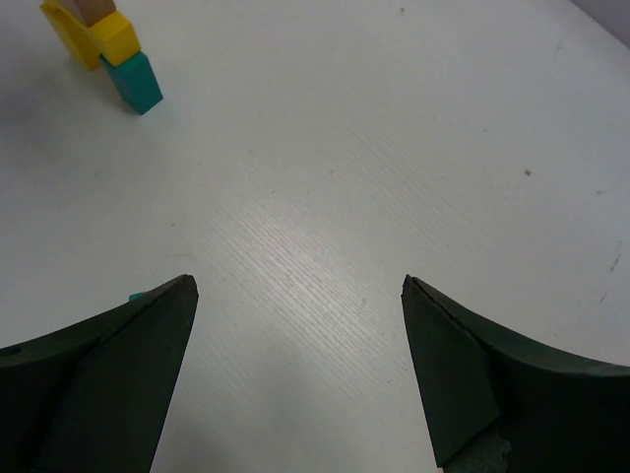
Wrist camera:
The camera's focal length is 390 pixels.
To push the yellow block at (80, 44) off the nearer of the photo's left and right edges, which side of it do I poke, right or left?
Right.
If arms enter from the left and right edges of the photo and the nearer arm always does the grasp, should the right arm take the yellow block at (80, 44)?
No.
